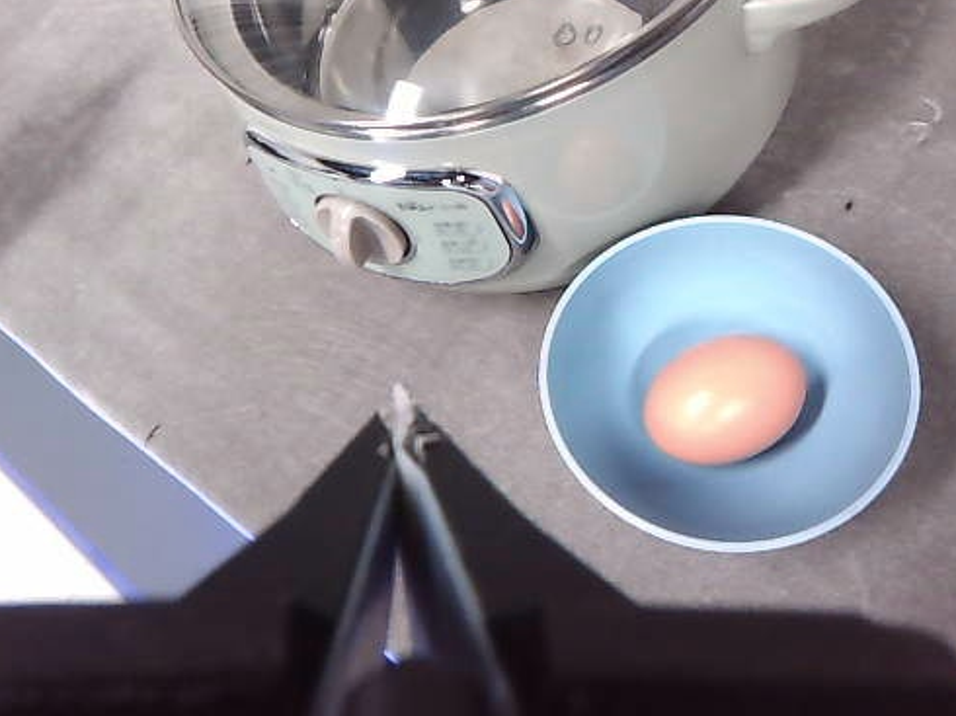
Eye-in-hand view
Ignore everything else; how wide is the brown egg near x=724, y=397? My estimate is 5.8cm.
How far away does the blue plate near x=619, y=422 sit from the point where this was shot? I'd estimate 34.3cm.
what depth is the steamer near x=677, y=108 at The camera is 30.0cm from the steamer near x=677, y=108.
